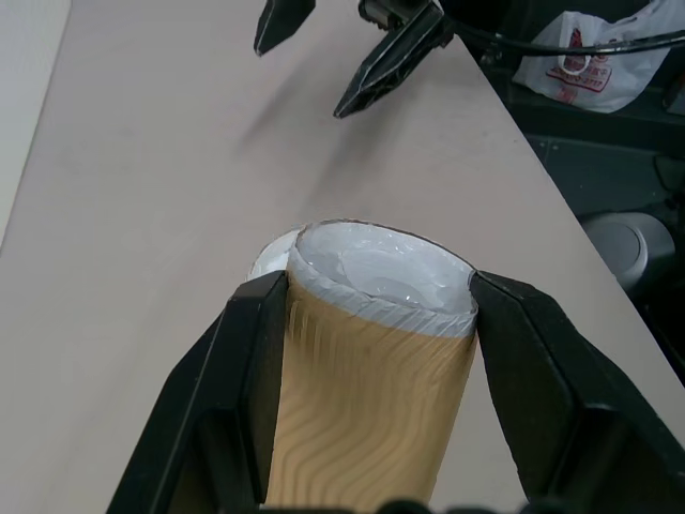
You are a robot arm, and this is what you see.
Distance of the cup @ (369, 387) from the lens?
0.094 metres
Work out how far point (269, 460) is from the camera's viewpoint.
0.075 metres
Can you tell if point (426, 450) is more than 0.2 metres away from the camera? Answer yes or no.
no
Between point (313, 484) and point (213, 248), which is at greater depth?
point (213, 248)
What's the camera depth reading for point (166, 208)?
0.285 metres
